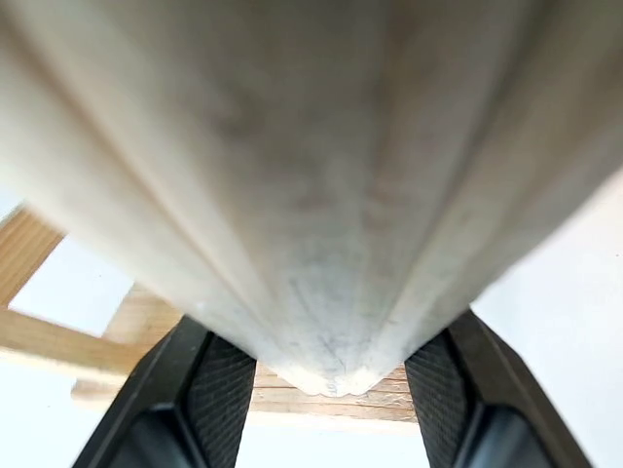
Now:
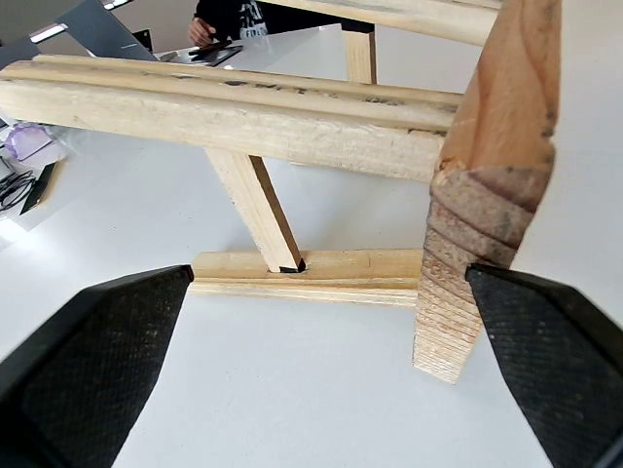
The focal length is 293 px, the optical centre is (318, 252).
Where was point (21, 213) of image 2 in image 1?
out of view
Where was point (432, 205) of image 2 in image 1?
moved
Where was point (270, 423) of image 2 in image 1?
out of view
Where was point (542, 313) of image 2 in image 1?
on the gripper
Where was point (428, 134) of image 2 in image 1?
moved
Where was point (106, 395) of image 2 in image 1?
on the gripper
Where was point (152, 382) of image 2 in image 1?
on the gripper
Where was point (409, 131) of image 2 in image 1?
moved
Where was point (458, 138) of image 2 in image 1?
moved
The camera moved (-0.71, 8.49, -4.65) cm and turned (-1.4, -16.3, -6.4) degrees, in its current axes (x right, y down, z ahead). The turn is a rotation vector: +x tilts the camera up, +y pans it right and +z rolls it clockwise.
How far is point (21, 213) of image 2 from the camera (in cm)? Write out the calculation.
In image 1: out of view, so can't triangulate
Depth ≈ 49.6 cm
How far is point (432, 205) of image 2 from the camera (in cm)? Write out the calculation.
In image 1: it moved, so can't triangulate
Depth ≈ 8.0 cm
